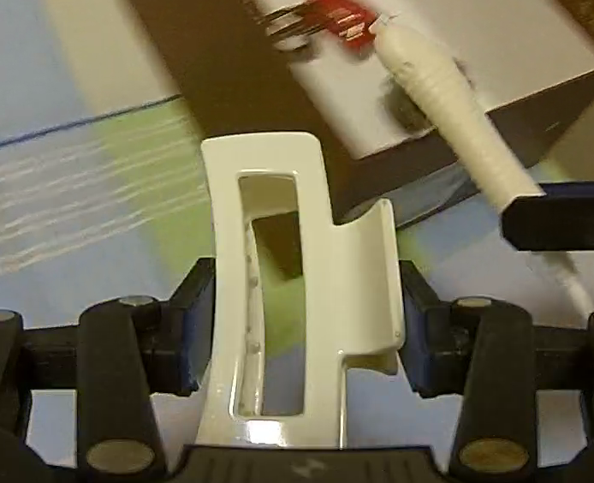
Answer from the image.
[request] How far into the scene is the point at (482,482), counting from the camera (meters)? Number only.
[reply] 0.061
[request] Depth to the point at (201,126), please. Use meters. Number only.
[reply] 0.378
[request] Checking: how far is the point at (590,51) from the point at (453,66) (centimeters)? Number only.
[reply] 23.2
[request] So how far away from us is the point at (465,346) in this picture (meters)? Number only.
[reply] 0.107
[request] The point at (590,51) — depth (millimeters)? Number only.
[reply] 398
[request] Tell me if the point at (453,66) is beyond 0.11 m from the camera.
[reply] yes
